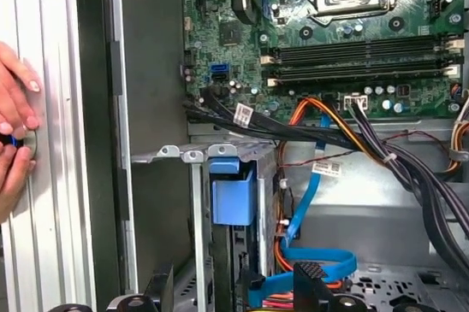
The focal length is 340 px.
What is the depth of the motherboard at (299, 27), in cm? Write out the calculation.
True span ≈ 24.6 cm
Opposite edges: (184, 27), (464, 27)
Span in pixels = 464 - 184 = 280 px
Distance from the camera = focal length × true span / span in pixels = 340 × 24.6 / 280 = 29.9 cm
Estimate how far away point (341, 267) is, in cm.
18.7
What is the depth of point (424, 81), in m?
0.29
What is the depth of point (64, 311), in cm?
10.2
